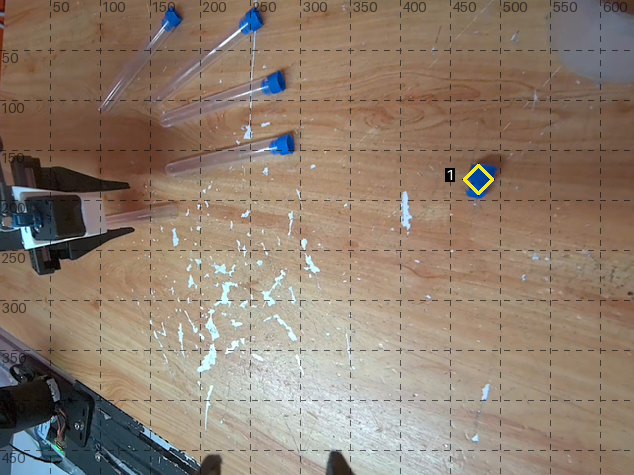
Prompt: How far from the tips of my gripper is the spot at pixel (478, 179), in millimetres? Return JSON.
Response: {"value_mm": 230}

